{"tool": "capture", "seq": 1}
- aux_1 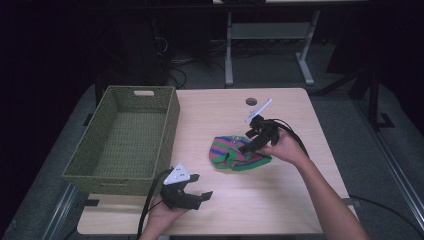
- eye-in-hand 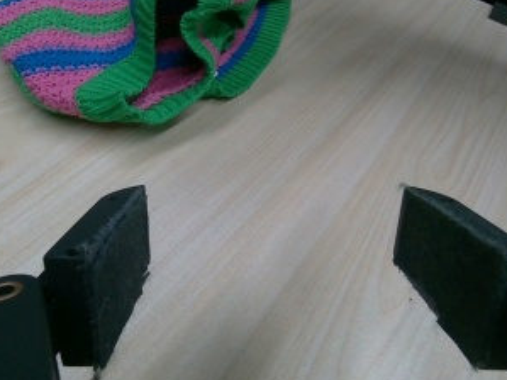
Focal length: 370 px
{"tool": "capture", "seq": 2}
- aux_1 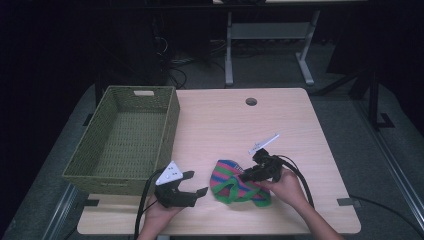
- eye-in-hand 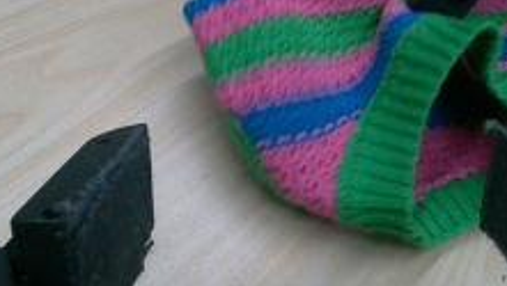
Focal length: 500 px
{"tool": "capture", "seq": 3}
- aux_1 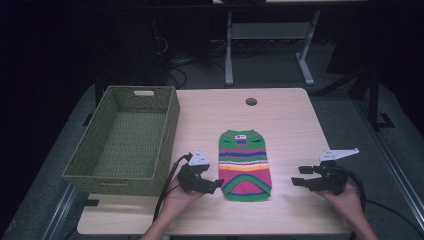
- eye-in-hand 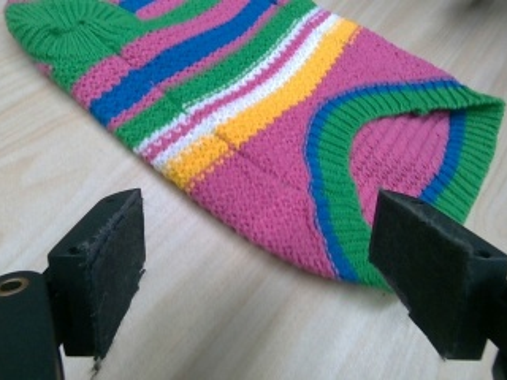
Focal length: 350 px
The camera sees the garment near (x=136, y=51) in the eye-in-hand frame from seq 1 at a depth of 0.192 m.
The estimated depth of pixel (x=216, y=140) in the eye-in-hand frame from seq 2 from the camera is 0.191 m.
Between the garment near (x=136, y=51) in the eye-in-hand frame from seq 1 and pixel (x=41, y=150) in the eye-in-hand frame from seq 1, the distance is 0.071 m.
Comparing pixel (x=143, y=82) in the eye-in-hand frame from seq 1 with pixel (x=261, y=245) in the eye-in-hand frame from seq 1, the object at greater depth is pixel (x=143, y=82) in the eye-in-hand frame from seq 1.
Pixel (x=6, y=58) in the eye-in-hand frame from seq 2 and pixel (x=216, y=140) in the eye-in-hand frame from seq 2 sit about 0.093 m from each other.
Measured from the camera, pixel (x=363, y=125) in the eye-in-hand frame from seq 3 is 0.182 m away.
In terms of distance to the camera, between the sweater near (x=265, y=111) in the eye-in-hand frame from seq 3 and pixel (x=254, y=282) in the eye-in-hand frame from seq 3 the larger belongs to the sweater near (x=265, y=111) in the eye-in-hand frame from seq 3.
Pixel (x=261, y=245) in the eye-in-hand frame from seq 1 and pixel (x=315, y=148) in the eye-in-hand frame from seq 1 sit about 0.071 m from each other.
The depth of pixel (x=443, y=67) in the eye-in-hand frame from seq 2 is 0.152 m.
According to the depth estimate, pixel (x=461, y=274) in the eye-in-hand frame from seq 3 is 0.070 m from the camera.
